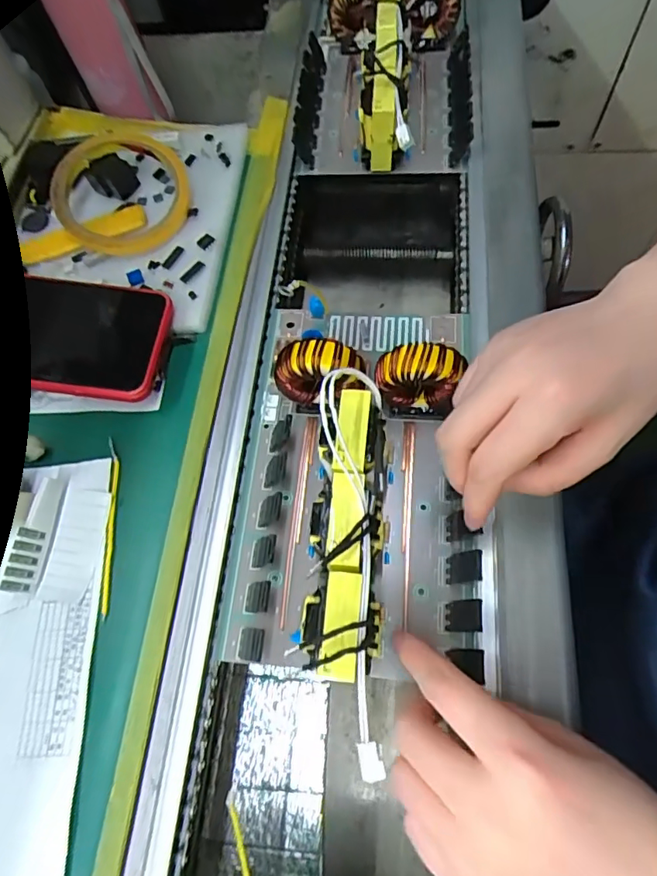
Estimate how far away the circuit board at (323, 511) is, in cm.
28.4
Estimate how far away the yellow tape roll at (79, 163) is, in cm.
36.5
